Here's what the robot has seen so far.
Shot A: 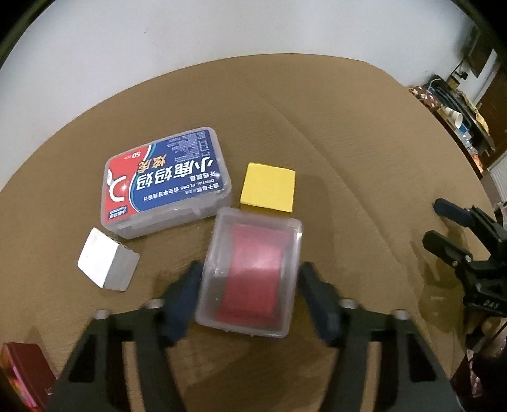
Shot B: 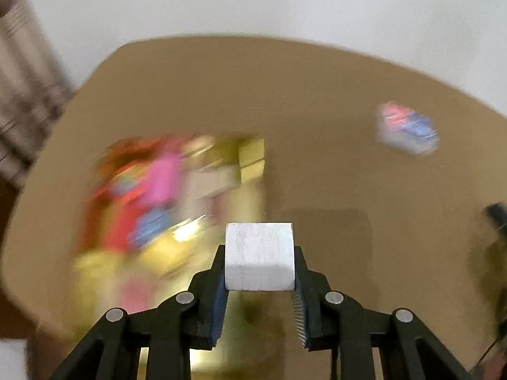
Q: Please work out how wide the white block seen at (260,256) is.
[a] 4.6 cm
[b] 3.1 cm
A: b
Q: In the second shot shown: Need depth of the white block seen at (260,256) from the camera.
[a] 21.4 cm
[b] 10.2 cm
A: b
